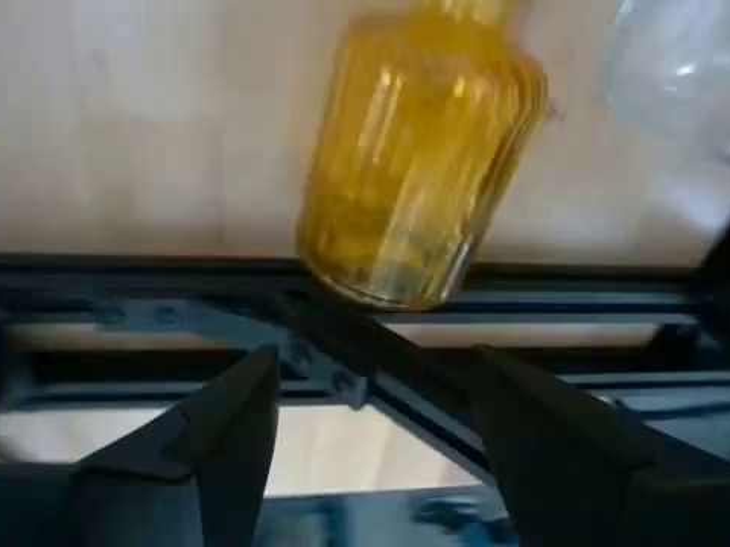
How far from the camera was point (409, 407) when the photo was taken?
0.162 meters

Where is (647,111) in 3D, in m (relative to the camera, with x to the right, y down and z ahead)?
(0.110, -0.064, 0.201)

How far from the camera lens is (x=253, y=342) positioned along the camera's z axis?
0.576 ft

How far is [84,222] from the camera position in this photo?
184 mm

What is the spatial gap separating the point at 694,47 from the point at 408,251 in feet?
0.427

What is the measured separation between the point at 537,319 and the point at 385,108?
123mm

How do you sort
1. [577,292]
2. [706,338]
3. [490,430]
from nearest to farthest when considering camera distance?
[490,430] < [577,292] < [706,338]

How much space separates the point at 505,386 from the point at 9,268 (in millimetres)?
181

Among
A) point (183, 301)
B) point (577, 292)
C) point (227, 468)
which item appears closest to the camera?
point (227, 468)

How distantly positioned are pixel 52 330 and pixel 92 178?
6.7cm

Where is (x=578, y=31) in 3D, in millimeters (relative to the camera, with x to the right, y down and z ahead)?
(74, -85, 177)

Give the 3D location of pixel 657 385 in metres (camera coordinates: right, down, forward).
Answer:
(0.138, 0.053, 0.242)

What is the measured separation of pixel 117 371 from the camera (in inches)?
7.88

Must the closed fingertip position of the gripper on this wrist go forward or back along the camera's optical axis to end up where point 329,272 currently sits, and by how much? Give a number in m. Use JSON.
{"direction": "forward", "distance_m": 0.072}

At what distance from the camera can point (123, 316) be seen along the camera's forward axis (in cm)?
17.5

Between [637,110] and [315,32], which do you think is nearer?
[315,32]

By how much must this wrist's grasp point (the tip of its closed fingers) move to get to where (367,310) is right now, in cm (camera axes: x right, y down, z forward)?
(-0.1, -0.6, 8.5)

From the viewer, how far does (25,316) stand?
0.175 m

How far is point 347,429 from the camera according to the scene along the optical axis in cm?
28.9

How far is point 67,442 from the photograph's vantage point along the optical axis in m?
0.228

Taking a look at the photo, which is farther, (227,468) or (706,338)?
(706,338)

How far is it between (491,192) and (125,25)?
0.426 feet

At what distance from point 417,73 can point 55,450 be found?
0.781 ft

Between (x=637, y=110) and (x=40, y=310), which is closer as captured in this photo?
(x=40, y=310)

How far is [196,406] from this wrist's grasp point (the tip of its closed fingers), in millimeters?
47

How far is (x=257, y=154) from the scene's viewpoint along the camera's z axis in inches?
7.13

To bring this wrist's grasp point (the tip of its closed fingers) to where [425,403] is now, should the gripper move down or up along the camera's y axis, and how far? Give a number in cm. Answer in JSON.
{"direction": "down", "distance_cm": 2.1}
